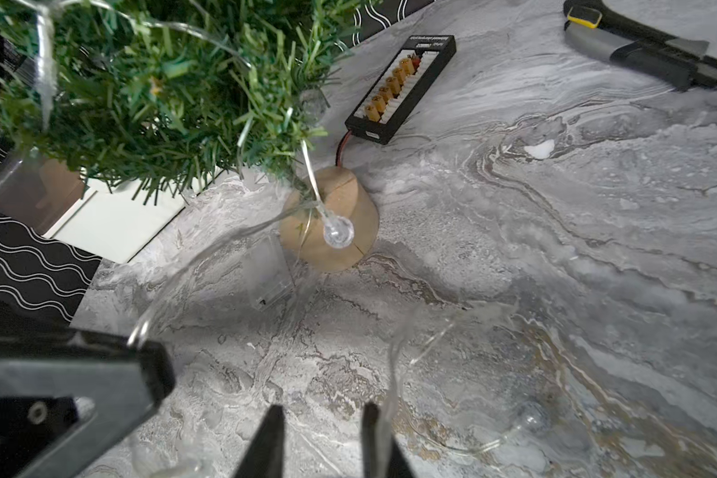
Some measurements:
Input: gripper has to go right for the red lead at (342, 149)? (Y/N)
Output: Y
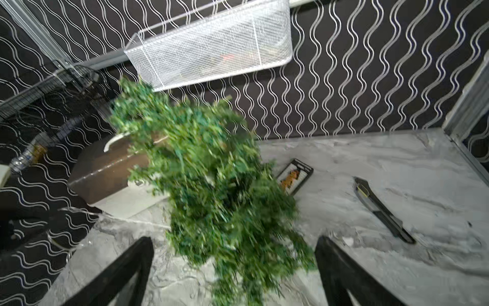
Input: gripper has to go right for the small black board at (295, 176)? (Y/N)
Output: Y
